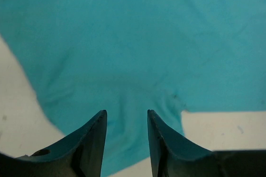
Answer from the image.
Query: My fingers vs the sleeve at <125, 108>: how far apart, left to right in m?
Result: 0.009 metres to the left
Query: how far do I still have to push forward to be even with the sleeve at <125, 108>
Give it in m.
Result: 0.071 metres
